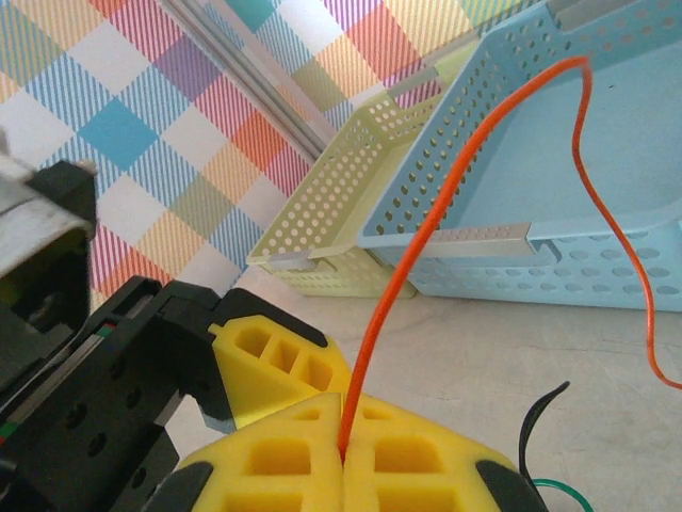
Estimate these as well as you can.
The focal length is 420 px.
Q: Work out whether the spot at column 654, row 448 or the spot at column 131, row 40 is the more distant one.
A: the spot at column 131, row 40
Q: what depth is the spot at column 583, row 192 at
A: 30.6 cm
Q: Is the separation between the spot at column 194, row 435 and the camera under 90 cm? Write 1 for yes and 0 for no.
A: 1
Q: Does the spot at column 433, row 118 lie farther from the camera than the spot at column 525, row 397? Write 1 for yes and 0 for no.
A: 1
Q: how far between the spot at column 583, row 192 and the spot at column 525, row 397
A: 16.2 cm
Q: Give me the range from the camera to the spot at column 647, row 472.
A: 18.2 cm
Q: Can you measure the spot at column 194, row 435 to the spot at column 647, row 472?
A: 43.3 cm
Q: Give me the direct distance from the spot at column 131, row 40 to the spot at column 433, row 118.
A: 58.1 cm
